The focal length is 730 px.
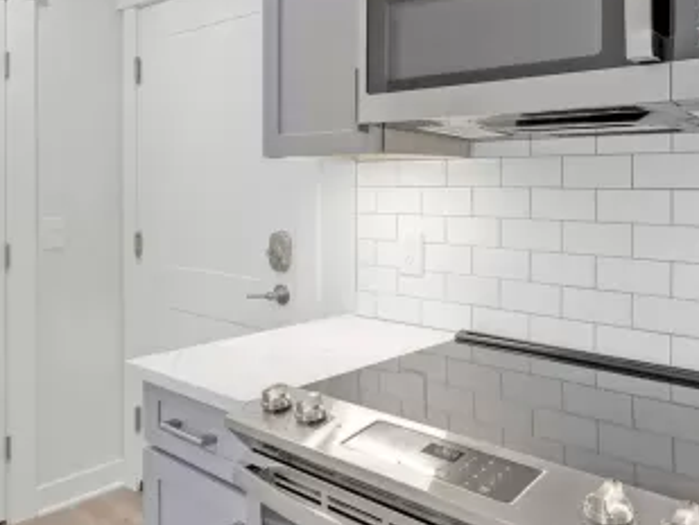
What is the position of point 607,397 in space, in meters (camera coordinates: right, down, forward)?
(0.50, 0.26, 1.45)

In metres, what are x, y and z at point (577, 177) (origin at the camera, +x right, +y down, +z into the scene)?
(0.53, -0.20, 1.68)

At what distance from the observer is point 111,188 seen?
319cm

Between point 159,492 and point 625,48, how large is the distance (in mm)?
1387

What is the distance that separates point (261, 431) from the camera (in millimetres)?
1361

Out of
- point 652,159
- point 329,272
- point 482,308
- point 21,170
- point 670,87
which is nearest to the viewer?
point 670,87

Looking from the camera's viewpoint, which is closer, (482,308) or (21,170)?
(482,308)

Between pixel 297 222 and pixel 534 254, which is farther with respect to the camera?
pixel 297 222

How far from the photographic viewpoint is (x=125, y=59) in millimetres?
3124

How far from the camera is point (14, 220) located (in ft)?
9.54

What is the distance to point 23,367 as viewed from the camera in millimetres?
2997

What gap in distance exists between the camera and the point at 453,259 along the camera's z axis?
1.96 meters

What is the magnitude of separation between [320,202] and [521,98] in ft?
3.71

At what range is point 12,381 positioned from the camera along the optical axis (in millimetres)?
2980

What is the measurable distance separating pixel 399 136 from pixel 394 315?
64 centimetres

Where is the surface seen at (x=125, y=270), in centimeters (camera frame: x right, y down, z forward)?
(-98, 2, 328)

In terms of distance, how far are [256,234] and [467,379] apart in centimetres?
121

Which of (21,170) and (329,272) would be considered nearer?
(329,272)

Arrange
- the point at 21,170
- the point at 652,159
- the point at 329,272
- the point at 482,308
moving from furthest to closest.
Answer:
the point at 21,170 > the point at 329,272 > the point at 482,308 > the point at 652,159

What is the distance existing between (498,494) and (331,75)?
1.02 m

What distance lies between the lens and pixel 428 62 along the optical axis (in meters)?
1.41

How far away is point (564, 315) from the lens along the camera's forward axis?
175cm

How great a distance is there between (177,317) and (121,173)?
2.36 feet
